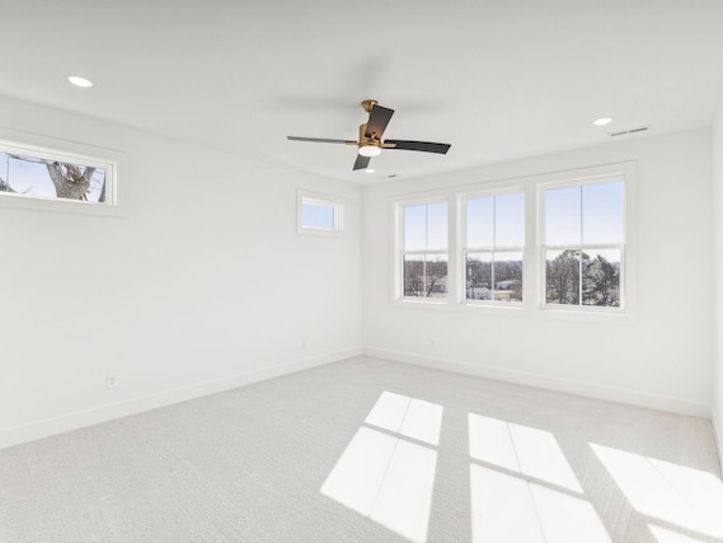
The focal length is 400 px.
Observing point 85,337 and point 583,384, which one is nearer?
point 85,337

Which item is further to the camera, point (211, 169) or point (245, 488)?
point (211, 169)

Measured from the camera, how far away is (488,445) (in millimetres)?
3153

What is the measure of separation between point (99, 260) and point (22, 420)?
1428mm

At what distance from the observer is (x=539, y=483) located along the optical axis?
2.60 m

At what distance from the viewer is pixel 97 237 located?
142 inches

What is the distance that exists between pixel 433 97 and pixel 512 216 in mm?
2471

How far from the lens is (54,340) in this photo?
3.36m

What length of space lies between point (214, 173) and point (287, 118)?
1.42m

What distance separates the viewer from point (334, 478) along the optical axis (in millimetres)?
2657

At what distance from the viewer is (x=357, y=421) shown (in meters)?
3.64

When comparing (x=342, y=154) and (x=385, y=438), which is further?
(x=342, y=154)

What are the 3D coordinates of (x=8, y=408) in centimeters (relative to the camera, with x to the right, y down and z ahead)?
(-282, 110, 313)

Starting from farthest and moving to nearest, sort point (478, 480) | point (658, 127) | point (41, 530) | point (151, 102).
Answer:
point (658, 127), point (151, 102), point (478, 480), point (41, 530)

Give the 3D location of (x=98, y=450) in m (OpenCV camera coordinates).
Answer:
(-2.03, 1.38, 3.04)

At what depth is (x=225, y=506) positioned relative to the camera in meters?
2.34

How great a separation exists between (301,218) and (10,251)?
10.3 feet

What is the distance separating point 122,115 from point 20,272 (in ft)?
5.15

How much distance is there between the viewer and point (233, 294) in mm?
4724

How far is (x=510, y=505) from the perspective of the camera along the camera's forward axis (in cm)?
237

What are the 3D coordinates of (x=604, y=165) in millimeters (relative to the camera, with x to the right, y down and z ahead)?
(2622, -1139, 4336)

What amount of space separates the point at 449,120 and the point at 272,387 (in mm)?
3479

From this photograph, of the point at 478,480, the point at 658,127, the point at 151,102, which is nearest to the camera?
the point at 478,480
